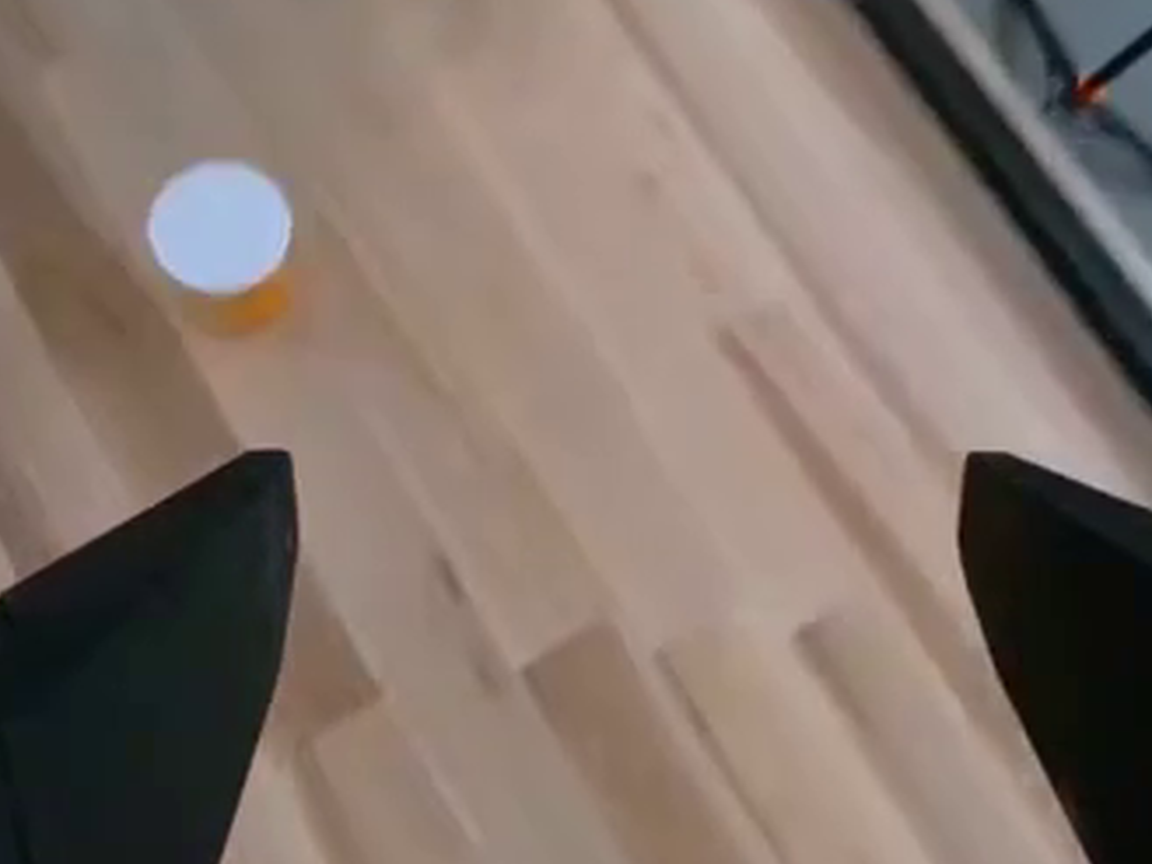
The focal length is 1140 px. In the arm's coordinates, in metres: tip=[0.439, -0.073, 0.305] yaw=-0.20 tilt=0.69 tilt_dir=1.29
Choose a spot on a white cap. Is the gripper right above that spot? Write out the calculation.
White cap: at (218, 225)
Going straight down, the gripper lands at: (503, 635)
Gap right in the picture ~ -0.098 m
Gap up in the picture ~ 0.124 m
Picture right, in the arm's axes = (cos(yaw), sin(yaw)) = (cos(-0.20), sin(-0.20)) = (0.980, -0.199)
Picture up, in the arm's axes = (-sin(yaw), cos(yaw)) = (0.199, 0.980)
Move = gap right * picture right + gap up * picture up = -0.098 * (0.980, -0.199) + 0.124 * (0.199, 0.980) = (-0.071, 0.141) m
Target = tip + move = (0.439, -0.073) + (-0.071, 0.141) = (0.368, 0.068) m
Length of the move = sqrt((-0.071)**2 + 0.141**2) = 0.158 m
Lined up (within 0.02 m)? 0.158 >= 0.02, so no
